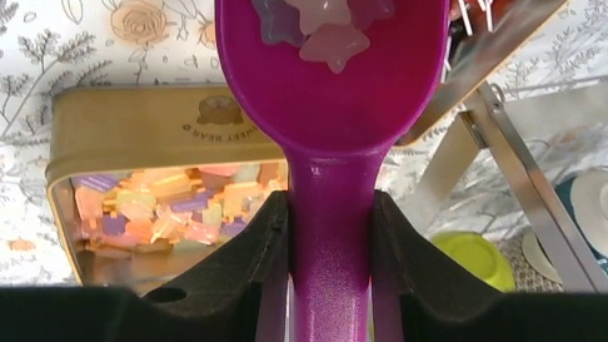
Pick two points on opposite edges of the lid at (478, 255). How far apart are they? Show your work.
True size ≈ 7.7 cm
Edge pixels: (446, 233), (513, 281)
Apparent size = √((513 − 446)² + (281 − 233)²) = 82 px
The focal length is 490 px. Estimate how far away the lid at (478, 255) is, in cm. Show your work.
Distance = focal length × true size ÷ apparent size = 490 × 7.7 ÷ 82 = 46.0 cm
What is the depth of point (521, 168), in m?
0.261
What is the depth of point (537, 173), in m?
0.258
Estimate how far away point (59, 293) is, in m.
0.034
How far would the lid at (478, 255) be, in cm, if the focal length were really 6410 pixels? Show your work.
Distance = focal length × true size ÷ apparent size = 6410 × 7.7 ÷ 82 = 601.9 cm
